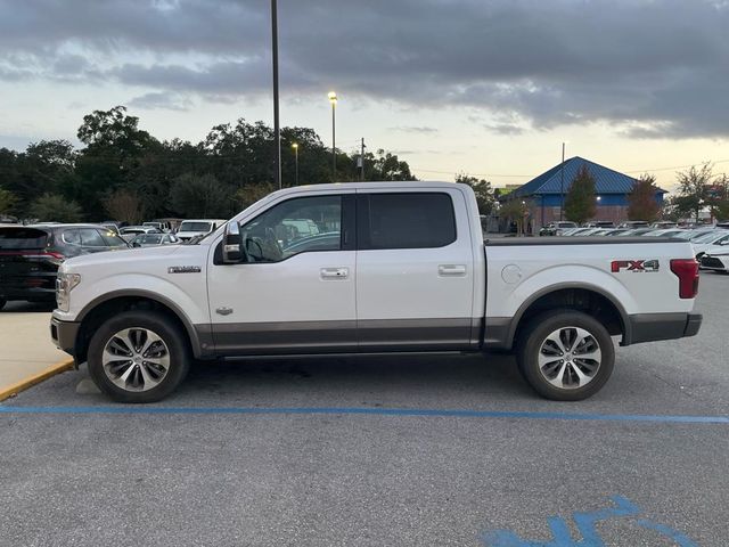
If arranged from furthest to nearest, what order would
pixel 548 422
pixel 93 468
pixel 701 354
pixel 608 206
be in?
1. pixel 608 206
2. pixel 701 354
3. pixel 548 422
4. pixel 93 468

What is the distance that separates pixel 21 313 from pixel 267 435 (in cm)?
787

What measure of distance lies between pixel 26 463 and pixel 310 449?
6.41 feet

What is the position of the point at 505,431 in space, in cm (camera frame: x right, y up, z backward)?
(110, -124, -448)

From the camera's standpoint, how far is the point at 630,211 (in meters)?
57.7

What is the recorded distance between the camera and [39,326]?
8.70 metres

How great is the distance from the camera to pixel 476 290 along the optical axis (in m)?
5.05

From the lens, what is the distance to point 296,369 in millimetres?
6270

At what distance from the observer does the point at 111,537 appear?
3027mm

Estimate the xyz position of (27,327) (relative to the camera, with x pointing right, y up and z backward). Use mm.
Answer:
(-5059, -813, -8594)

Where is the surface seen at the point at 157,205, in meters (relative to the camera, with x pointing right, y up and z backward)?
(-23.77, 7.79, -65.75)

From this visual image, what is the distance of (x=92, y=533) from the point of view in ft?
10.0

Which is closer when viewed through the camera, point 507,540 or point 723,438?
point 507,540

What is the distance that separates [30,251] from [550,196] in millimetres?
72191

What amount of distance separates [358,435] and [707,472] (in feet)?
7.86

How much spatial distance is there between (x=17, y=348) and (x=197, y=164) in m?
60.6

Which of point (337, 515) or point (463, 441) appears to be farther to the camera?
point (463, 441)

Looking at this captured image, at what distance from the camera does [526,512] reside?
10.7 ft

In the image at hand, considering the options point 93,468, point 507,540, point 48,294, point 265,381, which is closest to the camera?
point 507,540

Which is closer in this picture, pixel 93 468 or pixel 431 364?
pixel 93 468

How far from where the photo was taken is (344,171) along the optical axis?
56312mm

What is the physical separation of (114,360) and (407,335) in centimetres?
260

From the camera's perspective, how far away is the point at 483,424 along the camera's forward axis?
464 centimetres
